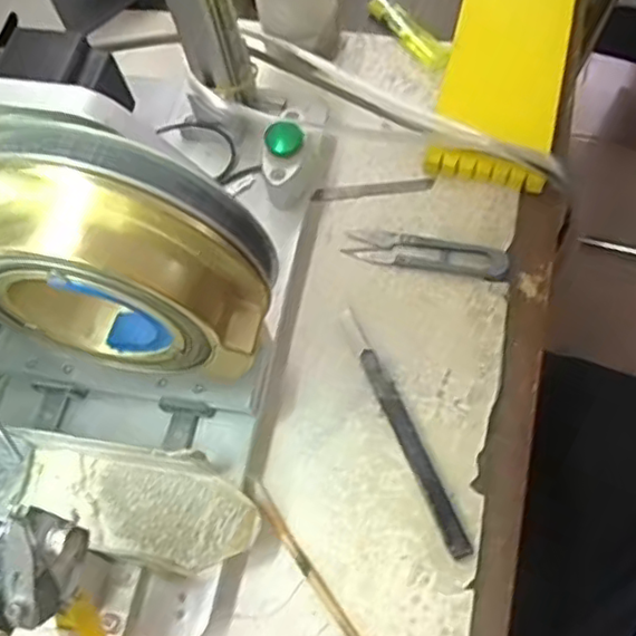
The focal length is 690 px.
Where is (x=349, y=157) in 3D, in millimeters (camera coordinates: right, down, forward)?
(23, -107, 472)

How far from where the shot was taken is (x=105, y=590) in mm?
329

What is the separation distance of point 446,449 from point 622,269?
88.0 centimetres

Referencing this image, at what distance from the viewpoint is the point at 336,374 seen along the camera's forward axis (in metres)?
0.401

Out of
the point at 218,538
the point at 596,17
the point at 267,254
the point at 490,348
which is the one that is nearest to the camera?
the point at 267,254

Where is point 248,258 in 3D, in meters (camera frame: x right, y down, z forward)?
(-0.024, -0.020, 0.248)

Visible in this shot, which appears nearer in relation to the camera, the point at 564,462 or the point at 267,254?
the point at 267,254

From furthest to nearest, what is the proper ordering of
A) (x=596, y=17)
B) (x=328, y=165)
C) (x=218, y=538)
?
(x=596, y=17) → (x=328, y=165) → (x=218, y=538)

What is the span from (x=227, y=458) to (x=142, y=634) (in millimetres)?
92

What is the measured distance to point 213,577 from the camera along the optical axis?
13.20 inches

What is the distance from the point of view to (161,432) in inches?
14.85

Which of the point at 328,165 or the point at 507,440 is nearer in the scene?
the point at 507,440

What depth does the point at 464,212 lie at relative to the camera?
443 mm

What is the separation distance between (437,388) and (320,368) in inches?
2.73

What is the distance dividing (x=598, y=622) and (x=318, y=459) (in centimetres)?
21.0

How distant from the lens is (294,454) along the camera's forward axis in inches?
15.03

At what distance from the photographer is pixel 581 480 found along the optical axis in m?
0.421

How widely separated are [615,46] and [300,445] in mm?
728

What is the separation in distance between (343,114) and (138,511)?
282mm

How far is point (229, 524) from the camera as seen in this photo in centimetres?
34.1

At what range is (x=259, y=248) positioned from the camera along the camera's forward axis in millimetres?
258

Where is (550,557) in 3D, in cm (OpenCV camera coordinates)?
(15.0, 15.4, 42.2)

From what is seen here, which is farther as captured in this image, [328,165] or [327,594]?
[328,165]
